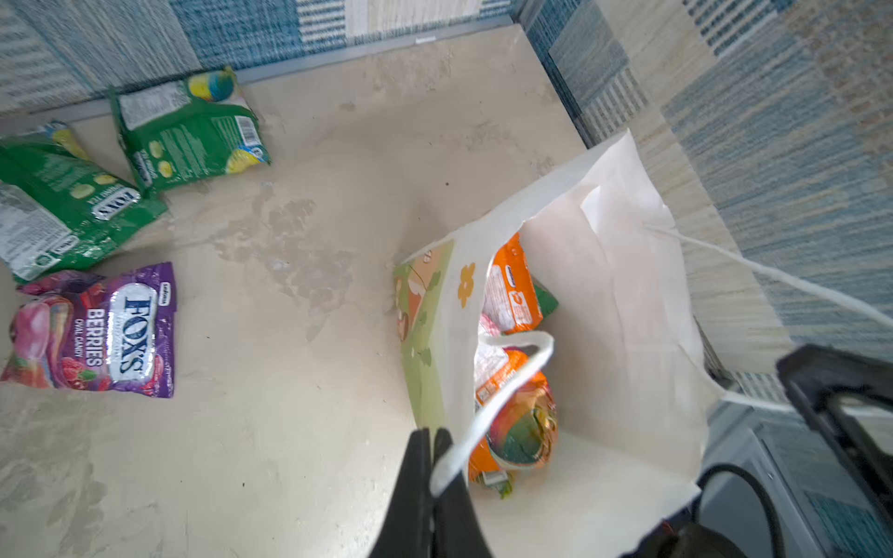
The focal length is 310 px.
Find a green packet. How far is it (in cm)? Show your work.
Position in the image: (187, 122)
Endpoints: (178, 80), (201, 179)
Span in pixels = √((201 − 178)² + (179 − 80)²) = 102 px
Real span ≈ 12.0 cm
Distance from the camera = focal length × real span ÷ span in pixels = 310 × 12.0 ÷ 102 = 36.5 cm
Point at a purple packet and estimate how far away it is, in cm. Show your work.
Position in the image: (94, 334)
Endpoints: (86, 390), (90, 274)
Span in pixels = √((90 − 86)² + (390 − 274)²) = 116 px
Real span ≈ 11.0 cm
Distance from the camera = focal length × real span ÷ span in pixels = 310 × 11.0 ÷ 116 = 29.4 cm
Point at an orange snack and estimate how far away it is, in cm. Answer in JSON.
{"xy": [509, 295], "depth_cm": 27.1}
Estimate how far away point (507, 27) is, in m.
0.576
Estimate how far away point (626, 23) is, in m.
0.475
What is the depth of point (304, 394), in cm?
36.6
